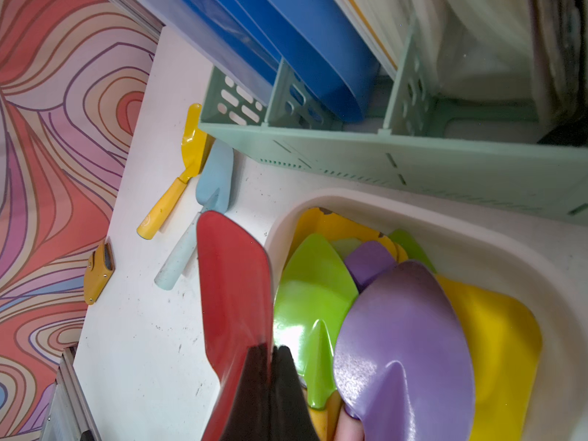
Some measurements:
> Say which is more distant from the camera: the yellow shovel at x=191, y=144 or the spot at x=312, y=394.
the yellow shovel at x=191, y=144
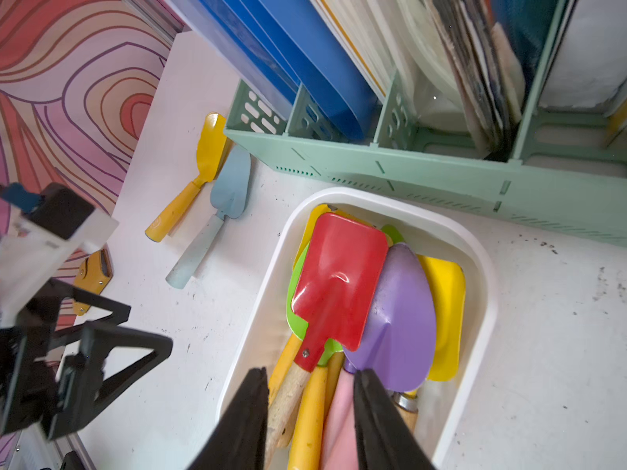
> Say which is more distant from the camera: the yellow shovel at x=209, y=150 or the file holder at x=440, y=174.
the yellow shovel
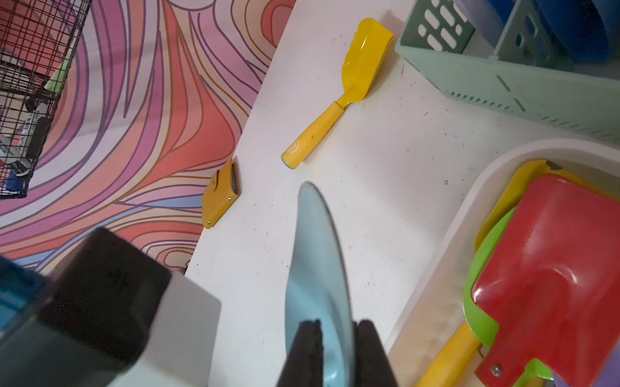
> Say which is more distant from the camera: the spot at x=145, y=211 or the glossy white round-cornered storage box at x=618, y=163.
the spot at x=145, y=211
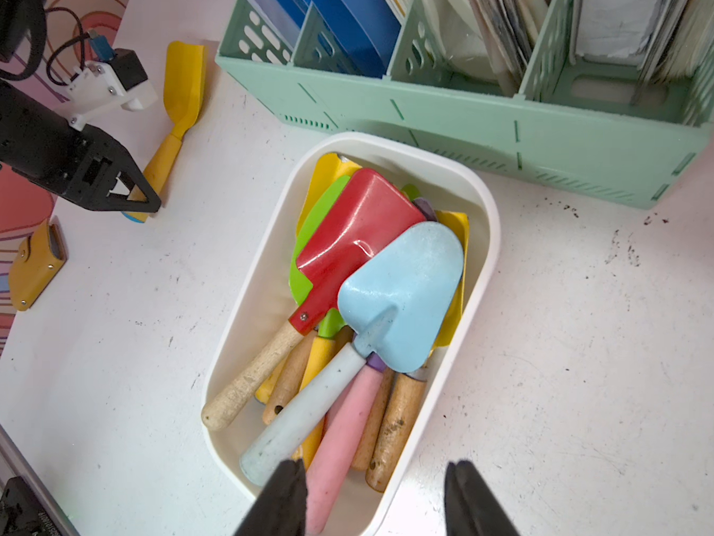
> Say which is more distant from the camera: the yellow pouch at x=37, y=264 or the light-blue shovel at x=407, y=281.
the yellow pouch
